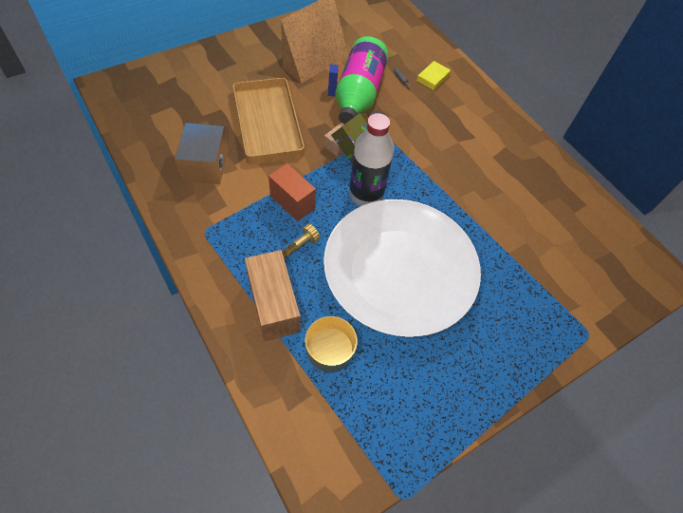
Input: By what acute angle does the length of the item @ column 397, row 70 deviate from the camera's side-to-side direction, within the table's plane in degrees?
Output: 63
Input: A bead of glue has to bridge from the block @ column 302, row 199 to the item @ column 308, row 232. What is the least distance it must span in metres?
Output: 0.023
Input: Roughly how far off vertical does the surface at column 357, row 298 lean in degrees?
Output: 62
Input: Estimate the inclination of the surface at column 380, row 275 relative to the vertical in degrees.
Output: 90
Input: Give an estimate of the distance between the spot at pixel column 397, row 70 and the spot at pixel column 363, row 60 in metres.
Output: 0.107
